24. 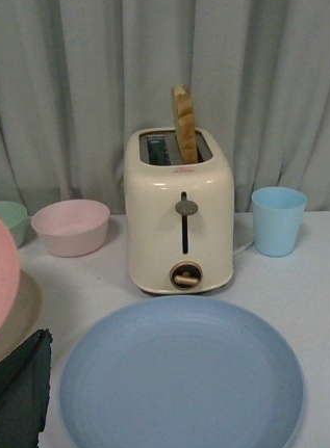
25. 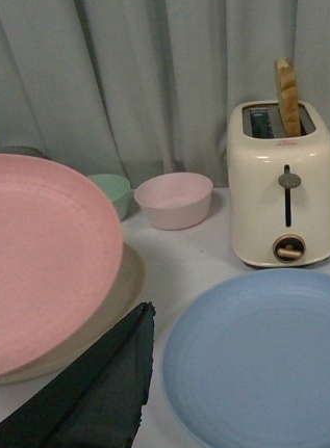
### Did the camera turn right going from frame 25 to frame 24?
yes

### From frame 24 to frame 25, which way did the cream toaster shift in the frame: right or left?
right

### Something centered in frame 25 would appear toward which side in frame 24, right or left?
left

